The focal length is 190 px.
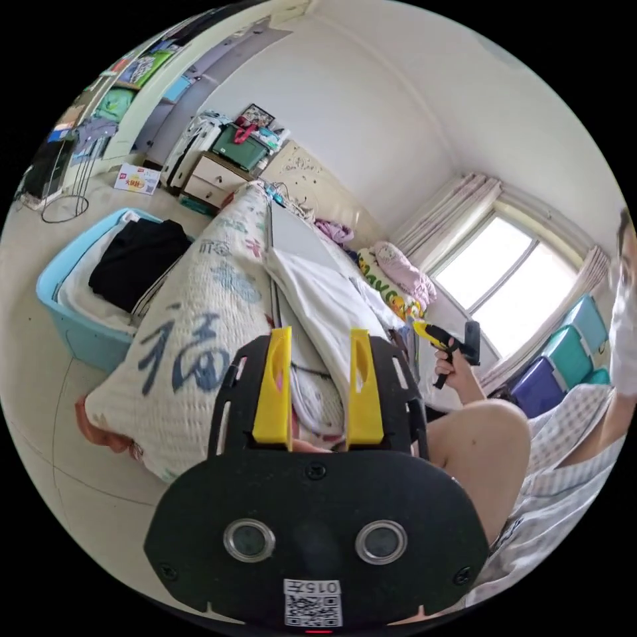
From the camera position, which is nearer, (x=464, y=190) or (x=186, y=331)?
(x=186, y=331)

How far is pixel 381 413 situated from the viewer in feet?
0.22

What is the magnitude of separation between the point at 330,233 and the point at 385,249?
2.160 ft

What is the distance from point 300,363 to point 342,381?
0.07m

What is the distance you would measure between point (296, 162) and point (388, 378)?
234.3 centimetres

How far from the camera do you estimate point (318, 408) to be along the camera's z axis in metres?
0.22

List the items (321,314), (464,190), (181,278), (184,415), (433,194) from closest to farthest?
(184,415), (181,278), (321,314), (464,190), (433,194)

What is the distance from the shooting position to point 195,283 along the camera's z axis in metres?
0.22

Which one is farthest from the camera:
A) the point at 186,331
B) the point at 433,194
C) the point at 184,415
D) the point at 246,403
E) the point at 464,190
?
the point at 433,194

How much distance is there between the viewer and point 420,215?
2.23 m

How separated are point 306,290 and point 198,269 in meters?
0.19

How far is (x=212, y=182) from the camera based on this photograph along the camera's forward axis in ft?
3.74

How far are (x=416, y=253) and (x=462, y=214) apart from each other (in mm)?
854

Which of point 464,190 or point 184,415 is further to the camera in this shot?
point 464,190

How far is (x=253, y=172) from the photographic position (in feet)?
4.56

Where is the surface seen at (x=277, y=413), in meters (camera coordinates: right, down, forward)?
(-0.018, 0.035, 0.068)

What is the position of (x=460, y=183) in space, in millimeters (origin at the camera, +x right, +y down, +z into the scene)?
(2020, -2048, 1780)

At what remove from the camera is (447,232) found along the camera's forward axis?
6.047ft

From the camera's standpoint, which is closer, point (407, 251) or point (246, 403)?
point (246, 403)

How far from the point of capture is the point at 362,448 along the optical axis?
6.0 centimetres

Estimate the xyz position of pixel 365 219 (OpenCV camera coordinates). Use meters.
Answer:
(0.617, -1.462, 2.329)

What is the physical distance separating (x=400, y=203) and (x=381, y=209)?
0.32 m

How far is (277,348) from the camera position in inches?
3.91
